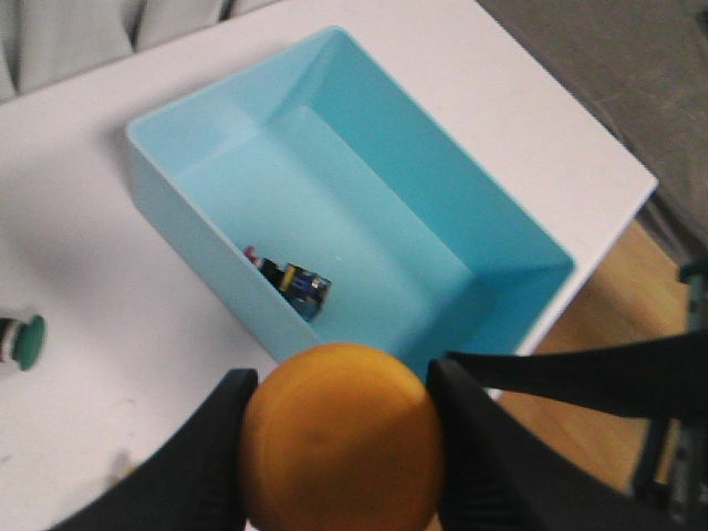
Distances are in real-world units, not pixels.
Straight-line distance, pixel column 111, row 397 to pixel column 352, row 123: 33.2 centimeters.
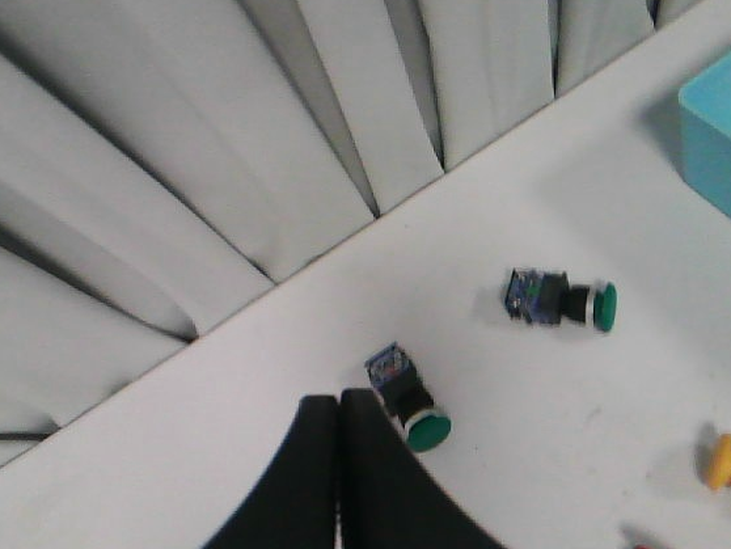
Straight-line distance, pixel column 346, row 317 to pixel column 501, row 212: 16.9 centimeters.
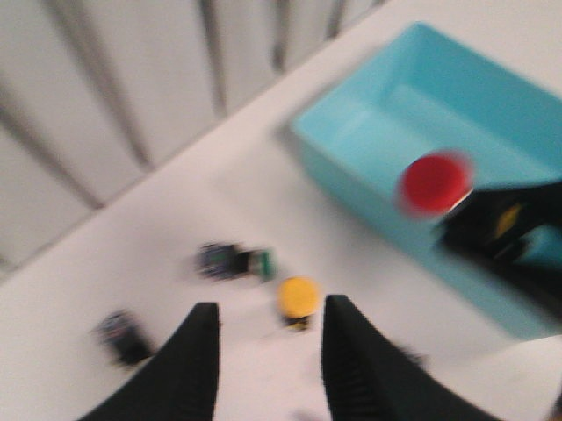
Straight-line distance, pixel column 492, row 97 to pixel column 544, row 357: 30.2 centimeters.
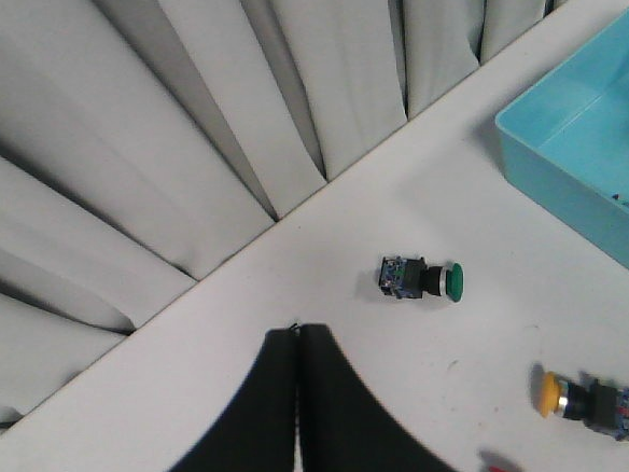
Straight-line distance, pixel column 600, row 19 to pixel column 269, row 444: 70.9 centimeters.
